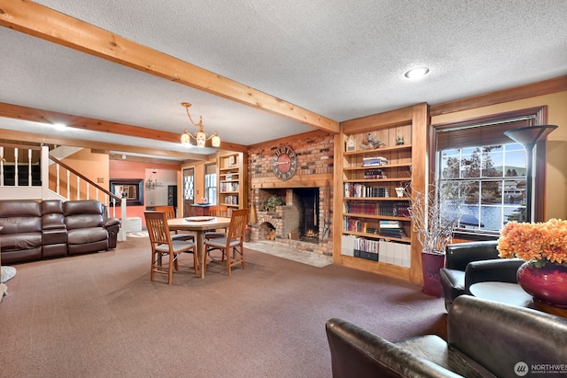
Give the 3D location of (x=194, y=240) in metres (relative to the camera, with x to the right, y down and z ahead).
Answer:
(-1.38, 0.80, 3.91)

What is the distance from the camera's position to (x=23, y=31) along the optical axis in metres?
1.56

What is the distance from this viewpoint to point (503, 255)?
58.8 inches

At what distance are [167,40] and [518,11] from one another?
7.93 feet

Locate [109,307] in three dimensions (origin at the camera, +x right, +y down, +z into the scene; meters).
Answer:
(-1.77, 1.21, 2.57)

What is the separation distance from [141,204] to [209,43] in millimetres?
8156

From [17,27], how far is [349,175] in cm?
394

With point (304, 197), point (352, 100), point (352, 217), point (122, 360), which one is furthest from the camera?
point (304, 197)

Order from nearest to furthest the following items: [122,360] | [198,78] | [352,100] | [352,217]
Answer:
[122,360] → [198,78] → [352,100] → [352,217]

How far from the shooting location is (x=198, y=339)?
6.65ft

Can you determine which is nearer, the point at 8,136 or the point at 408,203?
the point at 408,203

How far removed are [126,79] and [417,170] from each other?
11.9 ft

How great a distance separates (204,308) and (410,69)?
3096mm

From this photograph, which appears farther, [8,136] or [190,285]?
[8,136]

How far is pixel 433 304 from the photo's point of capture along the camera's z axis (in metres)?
2.64

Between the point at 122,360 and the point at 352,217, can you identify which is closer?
the point at 122,360

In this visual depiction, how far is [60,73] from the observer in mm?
2530

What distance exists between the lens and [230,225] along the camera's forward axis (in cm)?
352

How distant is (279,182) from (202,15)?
393 cm

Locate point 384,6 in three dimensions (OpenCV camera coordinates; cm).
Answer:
(63, -114, 154)

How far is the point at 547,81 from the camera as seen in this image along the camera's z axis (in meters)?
2.48

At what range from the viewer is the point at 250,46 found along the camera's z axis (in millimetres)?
1986

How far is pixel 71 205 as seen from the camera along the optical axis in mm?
4977
